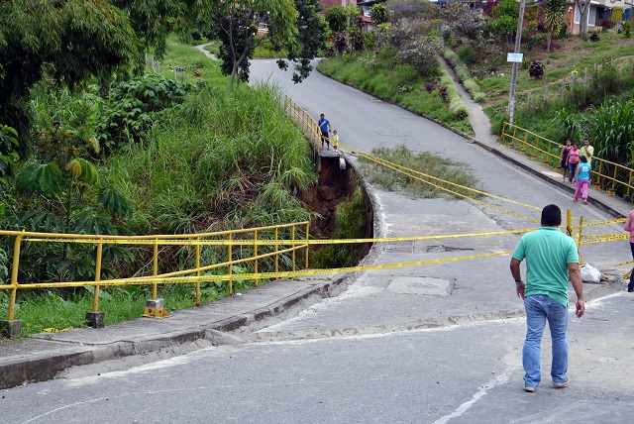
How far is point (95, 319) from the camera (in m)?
8.70
